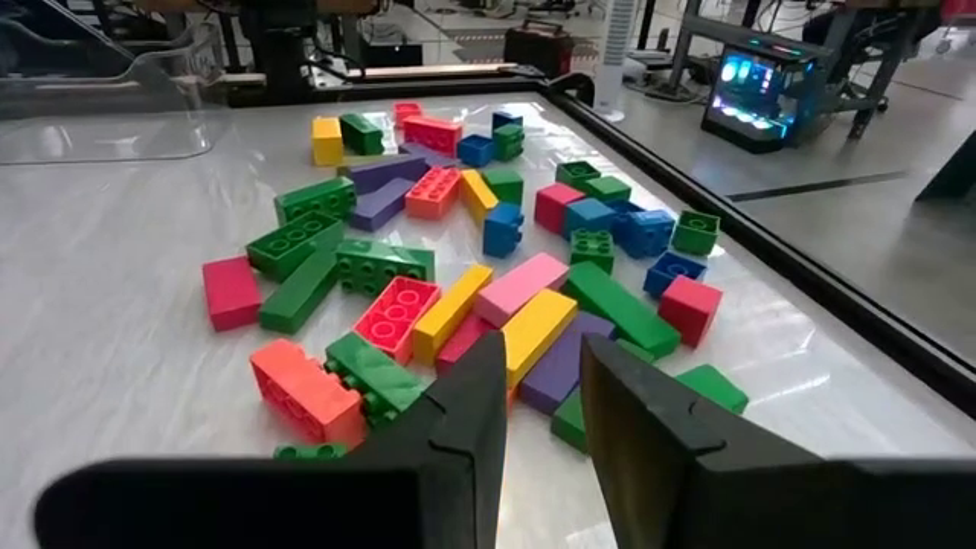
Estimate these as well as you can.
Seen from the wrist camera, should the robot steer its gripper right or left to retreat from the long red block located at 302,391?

Right.

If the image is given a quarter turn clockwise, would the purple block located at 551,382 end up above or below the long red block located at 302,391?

Below.

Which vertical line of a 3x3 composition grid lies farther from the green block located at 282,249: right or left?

Right.

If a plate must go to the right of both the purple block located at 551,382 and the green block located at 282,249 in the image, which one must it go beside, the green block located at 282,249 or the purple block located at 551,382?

The purple block.

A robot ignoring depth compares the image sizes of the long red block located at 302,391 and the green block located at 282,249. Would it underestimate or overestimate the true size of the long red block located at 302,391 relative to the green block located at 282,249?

Overestimate.

